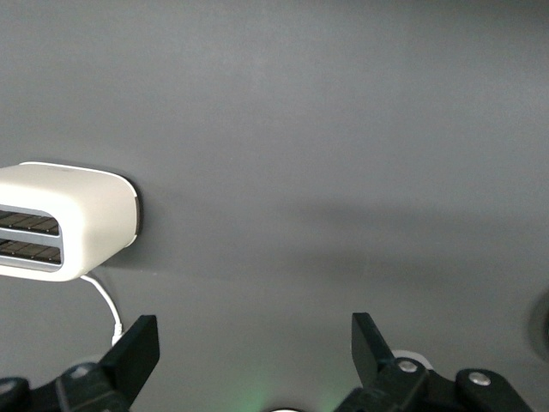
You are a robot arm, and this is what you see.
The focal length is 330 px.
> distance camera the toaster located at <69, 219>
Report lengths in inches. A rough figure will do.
17 inches
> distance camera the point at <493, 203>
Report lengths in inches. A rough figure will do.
21 inches
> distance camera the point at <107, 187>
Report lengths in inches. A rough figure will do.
20 inches
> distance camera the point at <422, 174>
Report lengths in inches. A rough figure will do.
21 inches
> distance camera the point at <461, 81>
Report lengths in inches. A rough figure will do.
19 inches
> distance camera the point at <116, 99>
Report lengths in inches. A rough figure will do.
21 inches
